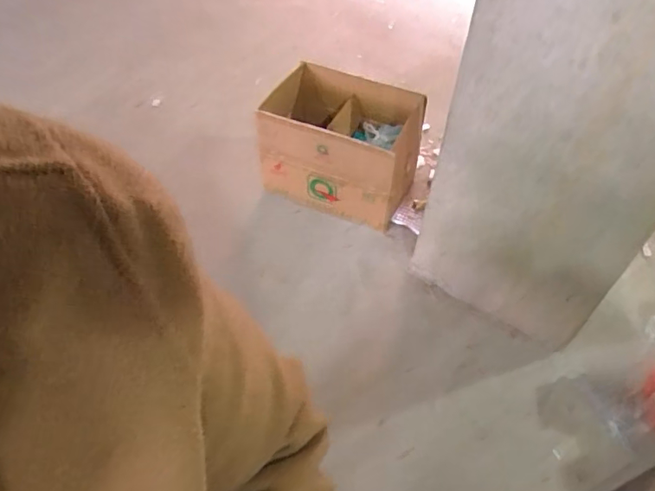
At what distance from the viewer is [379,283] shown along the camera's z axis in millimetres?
1411

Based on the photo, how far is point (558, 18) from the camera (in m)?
0.793

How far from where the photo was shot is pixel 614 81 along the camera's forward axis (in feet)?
2.605

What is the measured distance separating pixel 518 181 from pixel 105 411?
0.966 m

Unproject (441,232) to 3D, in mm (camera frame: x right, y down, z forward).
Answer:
(280, -31, 1256)

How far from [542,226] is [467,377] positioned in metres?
0.411

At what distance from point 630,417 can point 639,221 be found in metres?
0.475

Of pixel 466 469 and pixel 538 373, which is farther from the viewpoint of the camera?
pixel 538 373

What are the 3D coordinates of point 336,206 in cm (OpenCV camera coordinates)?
(2.6, -11.2, 148.7)

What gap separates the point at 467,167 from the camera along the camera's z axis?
107.6cm

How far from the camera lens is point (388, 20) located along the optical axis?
214.5 centimetres

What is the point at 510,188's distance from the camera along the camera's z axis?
3.410 ft

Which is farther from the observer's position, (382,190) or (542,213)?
(382,190)

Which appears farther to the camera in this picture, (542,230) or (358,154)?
(358,154)

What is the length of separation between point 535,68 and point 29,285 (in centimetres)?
88.3

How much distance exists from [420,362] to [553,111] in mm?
661

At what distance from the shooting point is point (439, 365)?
1245mm

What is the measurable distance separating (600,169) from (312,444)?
0.768 metres

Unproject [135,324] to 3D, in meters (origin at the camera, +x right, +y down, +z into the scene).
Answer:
(-0.066, 0.027, 0.186)

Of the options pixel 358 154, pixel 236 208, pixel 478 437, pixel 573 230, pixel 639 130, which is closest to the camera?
pixel 639 130

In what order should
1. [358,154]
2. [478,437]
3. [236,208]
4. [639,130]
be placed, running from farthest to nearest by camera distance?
[236,208] → [358,154] → [478,437] → [639,130]

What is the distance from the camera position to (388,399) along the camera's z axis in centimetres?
119.5

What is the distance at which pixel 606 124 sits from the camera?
838mm
